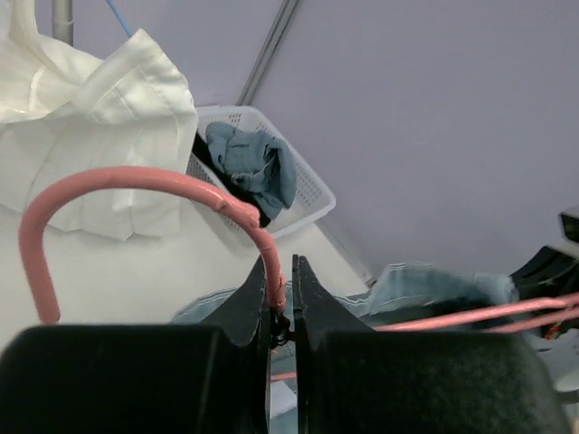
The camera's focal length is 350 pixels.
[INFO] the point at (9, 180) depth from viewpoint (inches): 19.6
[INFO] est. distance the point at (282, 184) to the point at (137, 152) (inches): 12.9
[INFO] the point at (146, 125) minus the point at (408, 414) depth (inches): 16.4
